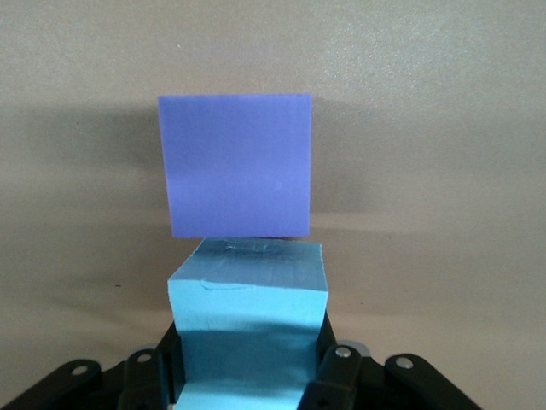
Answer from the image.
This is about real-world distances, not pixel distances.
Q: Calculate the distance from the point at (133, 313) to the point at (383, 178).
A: roughly 18.6 centimeters
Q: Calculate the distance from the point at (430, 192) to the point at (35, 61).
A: roughly 23.2 centimeters
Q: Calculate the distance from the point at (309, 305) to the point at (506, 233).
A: roughly 15.4 centimeters
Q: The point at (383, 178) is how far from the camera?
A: roughly 19.4 centimeters
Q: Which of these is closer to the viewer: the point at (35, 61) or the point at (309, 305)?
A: the point at (309, 305)
